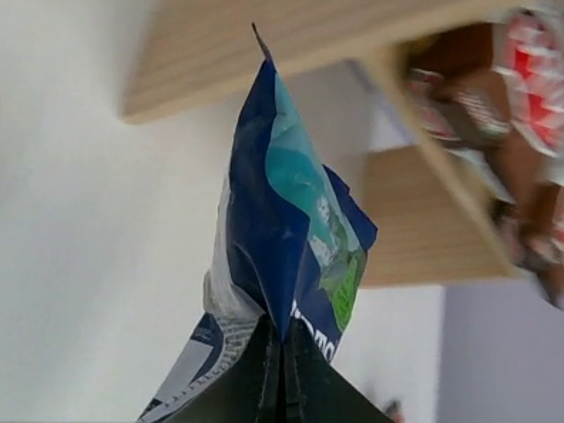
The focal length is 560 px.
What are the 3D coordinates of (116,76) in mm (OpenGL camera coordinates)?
(-126, 102, -431)

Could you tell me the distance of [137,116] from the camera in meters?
0.43

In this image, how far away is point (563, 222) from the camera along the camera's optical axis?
46.2 centimetres

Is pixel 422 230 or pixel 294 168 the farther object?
pixel 422 230

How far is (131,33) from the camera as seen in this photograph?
0.45 meters

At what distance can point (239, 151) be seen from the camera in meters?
0.14

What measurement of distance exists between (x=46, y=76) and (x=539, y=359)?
0.87 m

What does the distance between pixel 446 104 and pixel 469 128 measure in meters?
0.03

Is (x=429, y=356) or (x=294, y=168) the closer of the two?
(x=294, y=168)

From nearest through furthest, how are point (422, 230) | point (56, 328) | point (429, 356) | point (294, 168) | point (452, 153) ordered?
point (294, 168), point (56, 328), point (452, 153), point (422, 230), point (429, 356)

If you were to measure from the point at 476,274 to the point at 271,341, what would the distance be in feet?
1.84

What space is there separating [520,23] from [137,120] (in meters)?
0.28

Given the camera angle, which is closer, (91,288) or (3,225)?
(3,225)

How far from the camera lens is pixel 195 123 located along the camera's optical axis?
49.7 centimetres

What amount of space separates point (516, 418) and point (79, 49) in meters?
0.85

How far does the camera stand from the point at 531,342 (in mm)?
932

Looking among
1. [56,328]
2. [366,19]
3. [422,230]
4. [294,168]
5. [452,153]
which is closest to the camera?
[294,168]

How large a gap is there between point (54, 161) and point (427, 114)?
9.86 inches

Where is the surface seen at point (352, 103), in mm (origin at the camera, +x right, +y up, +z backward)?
(94, 143, -747)

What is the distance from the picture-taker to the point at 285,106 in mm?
149

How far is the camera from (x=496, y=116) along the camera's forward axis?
0.34m

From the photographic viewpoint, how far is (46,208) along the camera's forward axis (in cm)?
37.1

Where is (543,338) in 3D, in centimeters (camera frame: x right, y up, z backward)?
(44.8, -21.7, -92.5)
